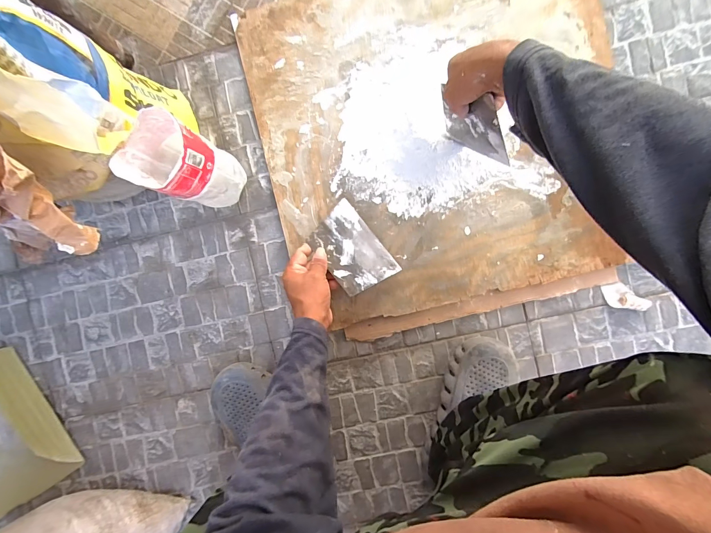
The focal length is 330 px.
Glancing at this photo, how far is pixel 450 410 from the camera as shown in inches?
20.72

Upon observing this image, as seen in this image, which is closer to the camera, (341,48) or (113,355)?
(341,48)

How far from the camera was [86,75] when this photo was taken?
0.376 meters

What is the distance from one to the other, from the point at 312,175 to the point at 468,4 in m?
0.389

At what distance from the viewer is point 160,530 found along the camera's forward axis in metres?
0.578

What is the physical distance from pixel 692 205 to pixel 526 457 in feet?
0.749

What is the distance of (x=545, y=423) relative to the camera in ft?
0.885

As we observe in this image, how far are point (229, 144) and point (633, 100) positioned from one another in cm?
57.6

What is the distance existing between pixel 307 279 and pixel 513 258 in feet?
1.139

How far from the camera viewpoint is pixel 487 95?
39.2 cm

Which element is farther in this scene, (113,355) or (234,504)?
(113,355)

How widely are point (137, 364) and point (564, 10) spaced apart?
0.984m

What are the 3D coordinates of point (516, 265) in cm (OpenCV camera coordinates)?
(27.1, -0.2, 55.1)

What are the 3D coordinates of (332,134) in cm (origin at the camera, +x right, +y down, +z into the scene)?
(-4.1, -23.2, 57.4)

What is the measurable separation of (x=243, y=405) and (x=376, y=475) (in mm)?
280

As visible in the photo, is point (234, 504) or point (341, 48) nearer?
point (234, 504)

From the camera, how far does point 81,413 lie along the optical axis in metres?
0.644

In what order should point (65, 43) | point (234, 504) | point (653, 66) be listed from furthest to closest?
point (653, 66), point (65, 43), point (234, 504)

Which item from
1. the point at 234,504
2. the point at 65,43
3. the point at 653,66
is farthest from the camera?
the point at 653,66

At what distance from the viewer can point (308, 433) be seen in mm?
375

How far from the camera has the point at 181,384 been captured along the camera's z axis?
2.048 feet

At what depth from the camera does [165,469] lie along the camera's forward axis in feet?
2.100

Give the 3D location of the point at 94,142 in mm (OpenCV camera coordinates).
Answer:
(-279, -132, 349)
